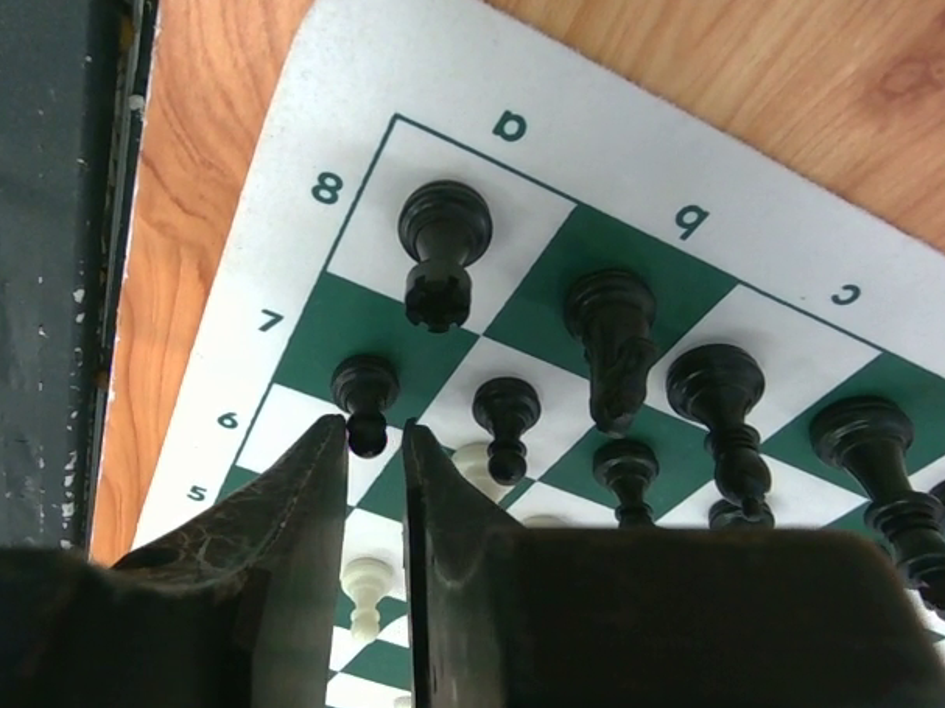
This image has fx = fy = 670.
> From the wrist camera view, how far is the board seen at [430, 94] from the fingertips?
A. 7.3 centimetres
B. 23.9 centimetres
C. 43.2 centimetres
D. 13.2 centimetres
A
